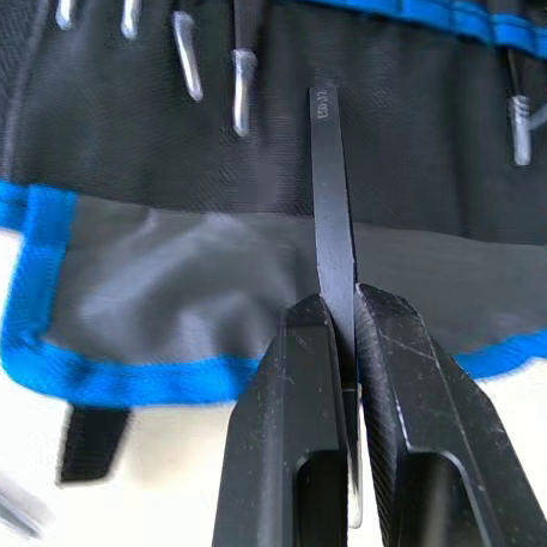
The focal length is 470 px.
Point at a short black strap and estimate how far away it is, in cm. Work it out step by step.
Pixel: (95, 427)
Opposite edges: (65, 442), (117, 449)
Size in pixels = √((117 - 65)² + (449 - 442)²) = 52 px
True size ≈ 1.2 cm
Depth = focal length · true size / size in pixels = 470 · 1.2 / 52 = 10.8 cm
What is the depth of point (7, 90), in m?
0.117
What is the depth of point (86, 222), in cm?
11.8
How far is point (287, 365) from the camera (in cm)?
6.8
